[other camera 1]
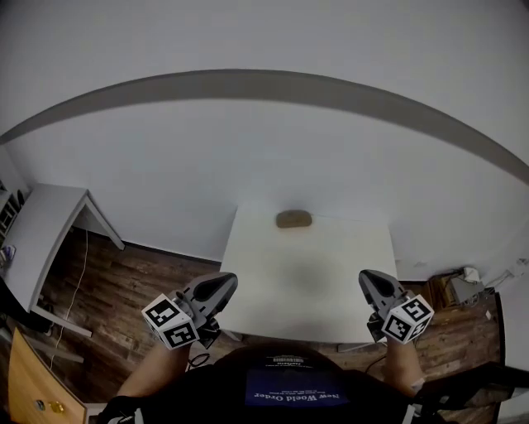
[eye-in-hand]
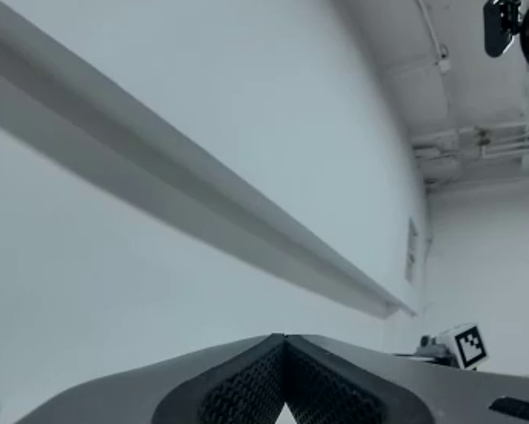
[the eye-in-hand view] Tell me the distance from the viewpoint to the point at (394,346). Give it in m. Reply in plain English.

Seen from the camera, the point at (394,346) lies at a depth of 1.74 meters.

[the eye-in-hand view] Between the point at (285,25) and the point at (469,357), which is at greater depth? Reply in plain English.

Between the point at (285,25) and the point at (469,357), the object deeper in the scene is the point at (285,25).

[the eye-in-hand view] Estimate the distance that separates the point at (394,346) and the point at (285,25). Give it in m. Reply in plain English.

From the point at (394,346) to the point at (285,25) it is 2.46 meters.

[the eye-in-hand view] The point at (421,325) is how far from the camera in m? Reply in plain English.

Seen from the camera, the point at (421,325) lies at a depth of 2.08 meters.

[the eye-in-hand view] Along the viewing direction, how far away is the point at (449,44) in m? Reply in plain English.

The distance from the camera to the point at (449,44) comes out to 1.40 meters.

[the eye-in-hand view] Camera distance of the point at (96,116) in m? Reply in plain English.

The z-distance from the camera to the point at (96,116) is 0.52 meters.

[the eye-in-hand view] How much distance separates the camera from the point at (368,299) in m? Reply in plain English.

As far as I can tell, the point at (368,299) is 1.57 meters from the camera.

